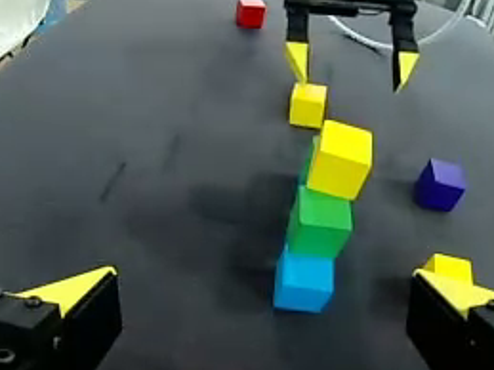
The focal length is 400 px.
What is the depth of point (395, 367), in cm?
21.0
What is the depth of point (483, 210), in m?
0.330
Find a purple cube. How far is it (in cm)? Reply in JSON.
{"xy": [441, 182], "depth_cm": 30.5}
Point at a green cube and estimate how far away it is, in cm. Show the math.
Pixel: (317, 233)
Endpoints: (312, 254), (329, 195)
Size in the image = √((329 − 312)² + (254 − 195)²) = 61 px
Real size ≈ 3.6 cm
Depth = focal length × real size / size in the image = 400 × 3.6 / 61 = 23.6 cm
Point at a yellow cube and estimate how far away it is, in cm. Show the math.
Pixel: (340, 168)
Endpoints: (332, 195), (351, 127)
Size in the image = √((351 − 332)² + (195 − 127)²) = 71 px
Real size ≈ 4.1 cm
Depth = focal length × real size / size in the image = 400 × 4.1 / 71 = 23.1 cm
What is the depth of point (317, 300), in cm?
22.2
